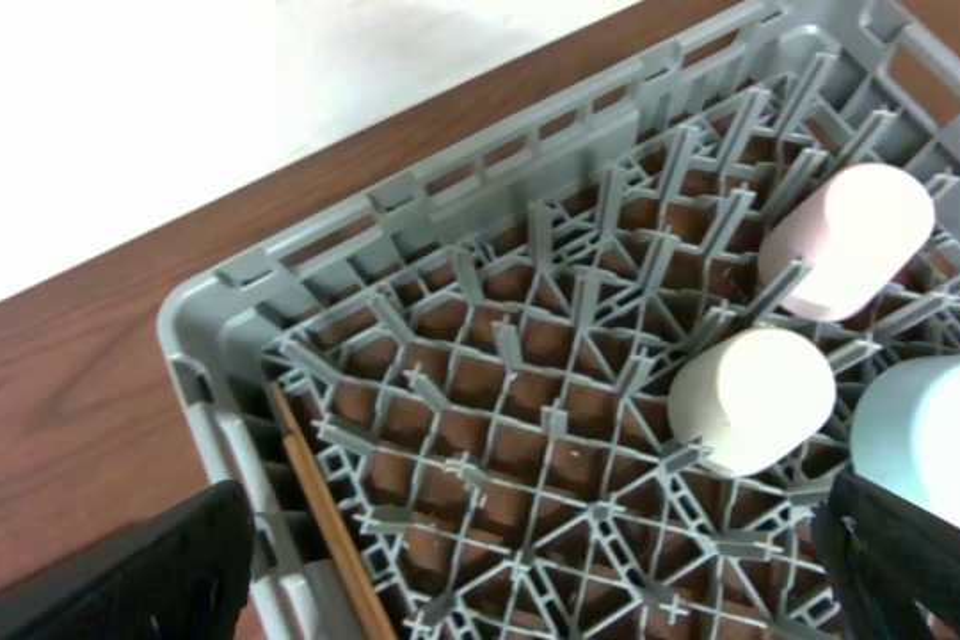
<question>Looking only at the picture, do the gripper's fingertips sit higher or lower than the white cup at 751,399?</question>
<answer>The gripper's fingertips are lower in the picture.</answer>
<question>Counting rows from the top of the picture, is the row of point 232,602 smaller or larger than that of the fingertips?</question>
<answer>The row number is larger for point 232,602.</answer>
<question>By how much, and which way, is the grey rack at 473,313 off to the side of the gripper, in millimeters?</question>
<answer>Centering the tool tip on the grey rack at 473,313 calls for a sideways translation of 38 mm left.</answer>
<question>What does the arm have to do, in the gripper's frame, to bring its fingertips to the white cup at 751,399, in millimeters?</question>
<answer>Using the gripper's own axes, the move from the fingertips to the white cup at 751,399 is 107 mm right, 79 mm down and 164 mm forward.</answer>
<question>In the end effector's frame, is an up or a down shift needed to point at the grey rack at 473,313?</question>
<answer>To aim directly at the grey rack at 473,313, the end effector must shift, in its own frame, down.</answer>
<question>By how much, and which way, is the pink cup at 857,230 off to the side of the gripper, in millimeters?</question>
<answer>Centering the tool tip on the pink cup at 857,230 calls for a sideways translation of 176 mm right.</answer>
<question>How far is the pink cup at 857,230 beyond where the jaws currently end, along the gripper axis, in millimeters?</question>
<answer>The remaining forward travel before the fingers are even with the pink cup at 857,230 is 228 mm.</answer>
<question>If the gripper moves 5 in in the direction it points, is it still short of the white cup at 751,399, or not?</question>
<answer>Yes.</answer>
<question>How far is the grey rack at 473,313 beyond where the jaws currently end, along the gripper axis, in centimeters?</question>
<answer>Counting only the direction the gripper points, the grey rack at 473,313 is ahead of the jaw tips by 29.3 cm.</answer>
